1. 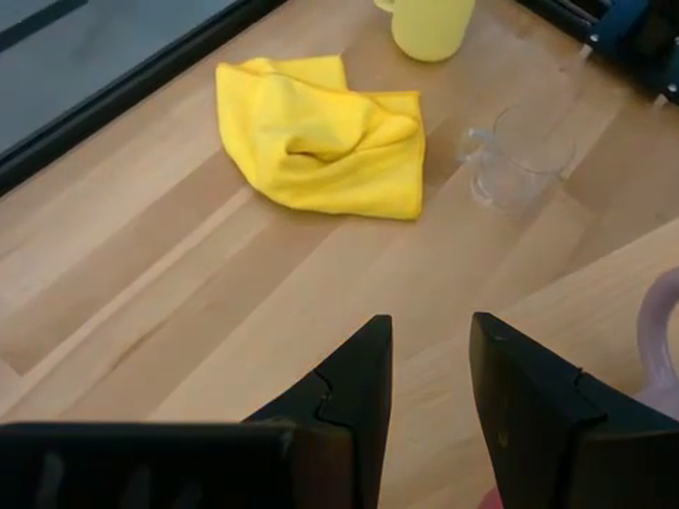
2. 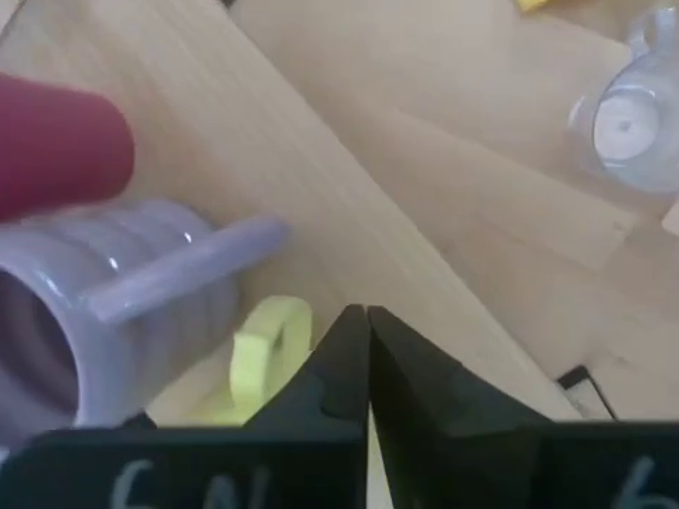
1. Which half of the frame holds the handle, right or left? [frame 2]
Left
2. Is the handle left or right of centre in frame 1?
Right
